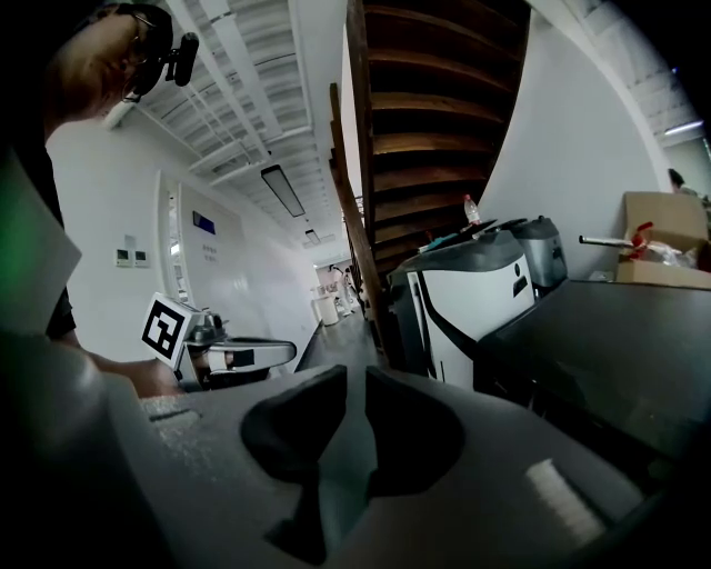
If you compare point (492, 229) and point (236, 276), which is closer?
point (492, 229)

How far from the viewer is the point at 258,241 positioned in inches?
77.84

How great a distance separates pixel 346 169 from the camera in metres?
1.39

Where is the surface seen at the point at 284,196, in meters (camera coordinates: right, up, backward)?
(-0.894, 1.105, -1.880)

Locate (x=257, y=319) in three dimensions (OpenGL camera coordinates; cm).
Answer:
(-97.7, -35.2, -150.3)

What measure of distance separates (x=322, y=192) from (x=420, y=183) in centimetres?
199.6

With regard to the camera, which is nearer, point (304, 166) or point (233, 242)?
point (233, 242)

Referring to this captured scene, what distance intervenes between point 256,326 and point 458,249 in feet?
5.55

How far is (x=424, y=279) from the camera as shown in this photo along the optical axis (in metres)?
0.70

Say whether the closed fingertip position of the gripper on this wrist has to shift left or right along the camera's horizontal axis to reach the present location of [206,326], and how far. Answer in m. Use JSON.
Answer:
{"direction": "left", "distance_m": 0.196}

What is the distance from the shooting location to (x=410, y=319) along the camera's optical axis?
2.880 ft

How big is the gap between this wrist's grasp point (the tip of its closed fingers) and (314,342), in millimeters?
3253

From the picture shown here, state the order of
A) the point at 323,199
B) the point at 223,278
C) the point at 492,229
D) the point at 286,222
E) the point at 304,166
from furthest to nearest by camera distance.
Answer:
the point at 286,222 → the point at 323,199 → the point at 304,166 → the point at 223,278 → the point at 492,229

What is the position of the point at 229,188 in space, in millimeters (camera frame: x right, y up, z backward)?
(-1463, 1106, -1512)

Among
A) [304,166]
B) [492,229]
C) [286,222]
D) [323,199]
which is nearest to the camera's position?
[492,229]

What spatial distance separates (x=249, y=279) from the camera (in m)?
1.55

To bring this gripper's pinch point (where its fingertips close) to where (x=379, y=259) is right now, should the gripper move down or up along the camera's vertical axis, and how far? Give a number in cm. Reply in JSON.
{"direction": "up", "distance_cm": 34.0}

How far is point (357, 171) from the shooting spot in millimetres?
1543

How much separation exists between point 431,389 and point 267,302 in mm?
2042

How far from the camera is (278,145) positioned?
4.441ft

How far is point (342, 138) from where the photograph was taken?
3.627ft

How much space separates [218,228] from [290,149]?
113.9 cm

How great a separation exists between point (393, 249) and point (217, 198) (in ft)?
6.47

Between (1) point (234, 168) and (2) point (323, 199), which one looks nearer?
(1) point (234, 168)

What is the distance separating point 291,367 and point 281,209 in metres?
2.55

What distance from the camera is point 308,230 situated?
3.92 m

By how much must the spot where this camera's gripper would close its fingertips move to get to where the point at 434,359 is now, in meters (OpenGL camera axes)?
(0.393, -0.318, -0.633)
